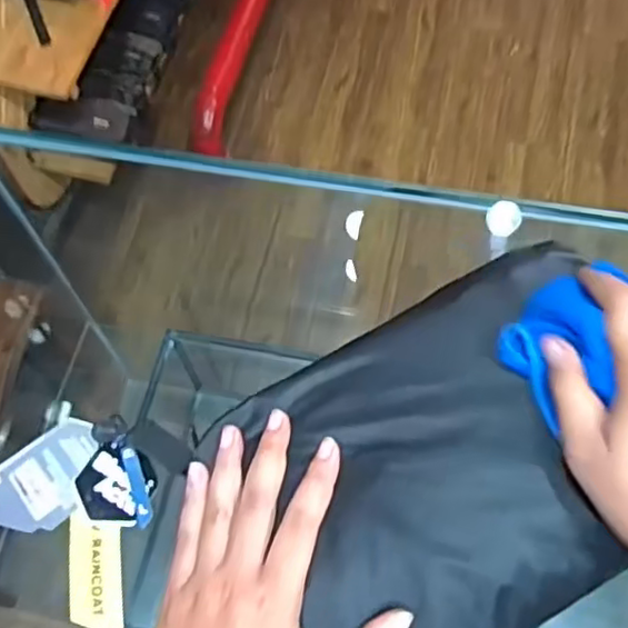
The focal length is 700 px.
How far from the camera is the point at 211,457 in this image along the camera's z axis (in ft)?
1.473

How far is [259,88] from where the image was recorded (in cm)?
240.4

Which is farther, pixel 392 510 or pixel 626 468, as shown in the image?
pixel 392 510

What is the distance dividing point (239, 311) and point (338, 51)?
3.369 ft

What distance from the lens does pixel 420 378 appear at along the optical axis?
17.31 inches

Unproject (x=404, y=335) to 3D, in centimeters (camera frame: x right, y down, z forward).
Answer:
(5.9, 1.4, 46.1)

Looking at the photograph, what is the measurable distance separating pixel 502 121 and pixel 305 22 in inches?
31.16

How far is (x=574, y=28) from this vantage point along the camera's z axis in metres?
2.490

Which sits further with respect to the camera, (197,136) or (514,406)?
(197,136)

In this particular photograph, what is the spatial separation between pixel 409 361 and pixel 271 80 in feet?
7.022

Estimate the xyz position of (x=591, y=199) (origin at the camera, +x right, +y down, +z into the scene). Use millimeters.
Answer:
(835, -340, 2169)

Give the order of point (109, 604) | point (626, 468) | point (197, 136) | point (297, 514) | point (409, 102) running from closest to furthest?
point (626, 468) → point (297, 514) → point (109, 604) → point (197, 136) → point (409, 102)

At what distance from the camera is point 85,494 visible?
46.6 centimetres

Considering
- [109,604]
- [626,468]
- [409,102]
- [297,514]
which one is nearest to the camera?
[626,468]

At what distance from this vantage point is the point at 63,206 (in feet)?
6.559

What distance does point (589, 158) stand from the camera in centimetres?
219.4

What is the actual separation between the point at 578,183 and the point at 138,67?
4.321 ft

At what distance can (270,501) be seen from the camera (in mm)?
415

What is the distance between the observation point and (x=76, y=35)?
1604 mm

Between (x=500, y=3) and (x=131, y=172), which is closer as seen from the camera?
(x=131, y=172)

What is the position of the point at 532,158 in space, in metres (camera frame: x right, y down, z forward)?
(0.677, -0.477, 2.237)

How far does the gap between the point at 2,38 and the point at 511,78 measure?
1567 mm

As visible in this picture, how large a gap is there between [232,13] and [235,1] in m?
0.057
